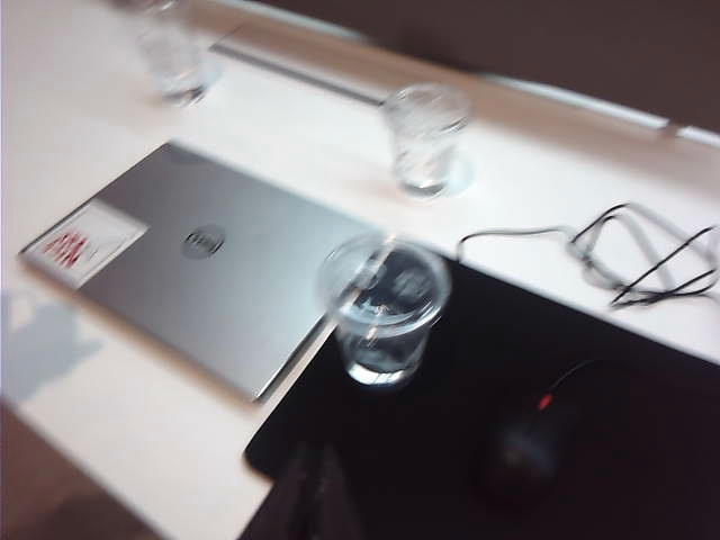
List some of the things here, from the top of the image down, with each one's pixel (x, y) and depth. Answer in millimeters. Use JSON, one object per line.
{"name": "clear plastic cup", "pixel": [164, 37], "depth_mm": 663}
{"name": "clear plastic cup", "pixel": [425, 122], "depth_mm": 535}
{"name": "black cable", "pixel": [581, 244], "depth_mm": 558}
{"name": "silver laptop", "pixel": [219, 263], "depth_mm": 529}
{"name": "clear plastic cup", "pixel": [385, 295], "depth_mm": 367}
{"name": "black computer mouse", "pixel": [523, 457], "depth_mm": 382}
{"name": "black mouse pad", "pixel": [641, 459], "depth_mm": 406}

